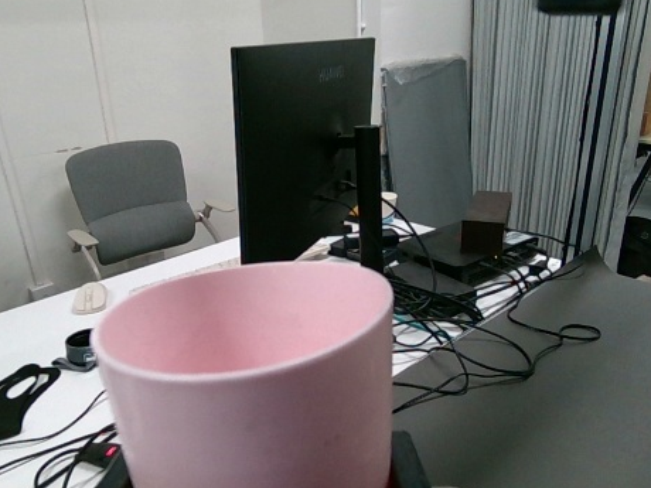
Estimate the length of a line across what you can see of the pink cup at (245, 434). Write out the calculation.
Actual size ≈ 5.6 cm
Endpoints: (121, 434), (389, 434)
Apparent size = 389 − 121 = 268 px
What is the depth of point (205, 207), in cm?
222.4
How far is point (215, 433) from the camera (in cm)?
9.6
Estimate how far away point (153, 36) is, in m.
2.210
